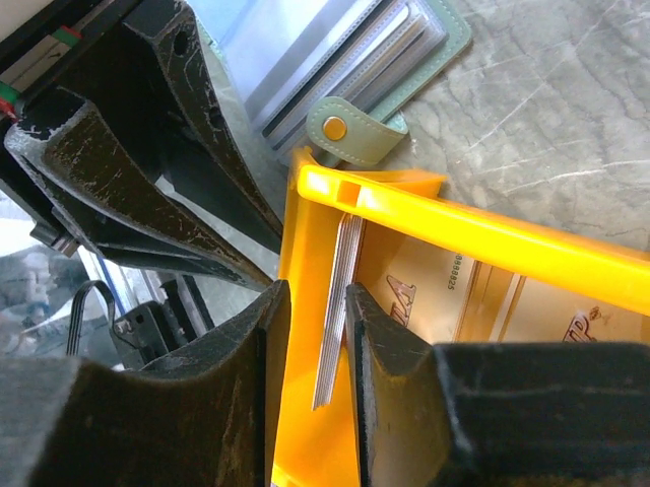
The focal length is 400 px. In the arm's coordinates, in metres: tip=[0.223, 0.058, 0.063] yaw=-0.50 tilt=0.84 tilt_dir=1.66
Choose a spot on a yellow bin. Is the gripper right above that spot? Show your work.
Yellow bin: pixel (315, 446)
Going straight down, the gripper lands at: (360, 267)
Gap right in the image ≈ -0.002 m
Gap up in the image ≈ -0.068 m
Image right, in the arm's axes = (cos(yaw), sin(yaw)) = (cos(-0.50), sin(-0.50)) = (0.878, -0.479)
Image up, in the arm's axes = (-sin(yaw), cos(yaw)) = (0.479, 0.878)
Move = gap right × image right + gap up × image up = -0.002 × (0.878, -0.479) + (-0.068) × (0.479, 0.878) = (-0.034, -0.059) m
Goal = tip + move = (0.223, 0.058) + (-0.034, -0.059) = (0.189, -0.001) m
Distance to move = √((-0.034)² + (-0.059)²) = 0.068 m
Lined up (within 0.02 m)? 0.068 ≥ 0.02, so no
